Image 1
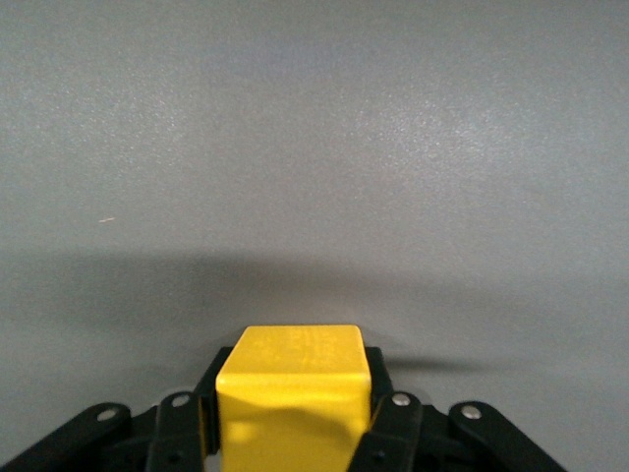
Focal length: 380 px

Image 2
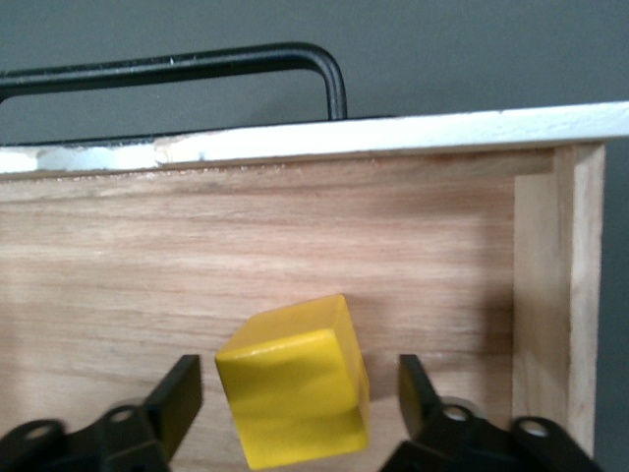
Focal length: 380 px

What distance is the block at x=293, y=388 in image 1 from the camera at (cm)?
11.7
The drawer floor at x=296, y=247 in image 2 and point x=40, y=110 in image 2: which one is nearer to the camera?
drawer floor at x=296, y=247 in image 2
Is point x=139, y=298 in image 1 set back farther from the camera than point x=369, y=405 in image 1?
yes
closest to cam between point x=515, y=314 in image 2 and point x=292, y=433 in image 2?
point x=292, y=433 in image 2
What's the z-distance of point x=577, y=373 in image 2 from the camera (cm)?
13.5
